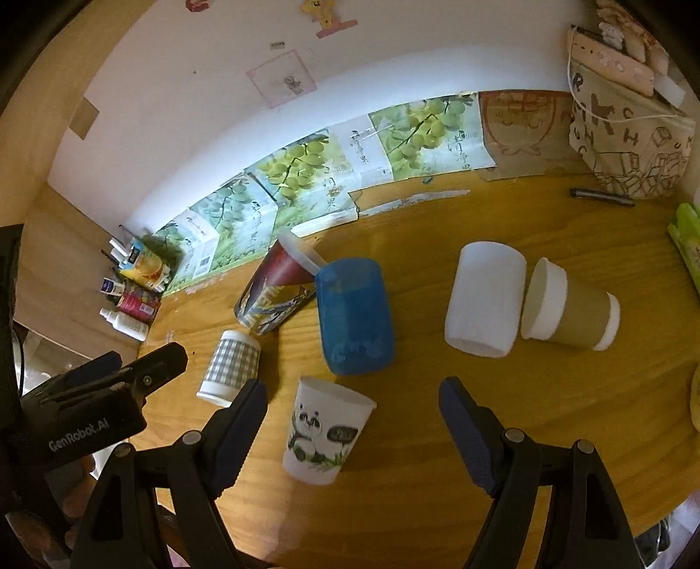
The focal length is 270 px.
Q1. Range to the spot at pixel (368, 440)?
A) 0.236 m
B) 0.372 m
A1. A

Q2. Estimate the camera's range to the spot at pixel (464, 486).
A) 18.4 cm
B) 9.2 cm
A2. A

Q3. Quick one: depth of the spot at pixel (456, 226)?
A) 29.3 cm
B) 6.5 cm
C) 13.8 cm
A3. A

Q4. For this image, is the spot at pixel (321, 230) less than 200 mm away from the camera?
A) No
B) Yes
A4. A

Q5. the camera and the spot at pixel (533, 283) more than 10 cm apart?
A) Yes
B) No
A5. A

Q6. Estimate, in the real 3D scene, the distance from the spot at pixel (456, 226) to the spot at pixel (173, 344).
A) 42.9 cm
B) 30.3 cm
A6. B

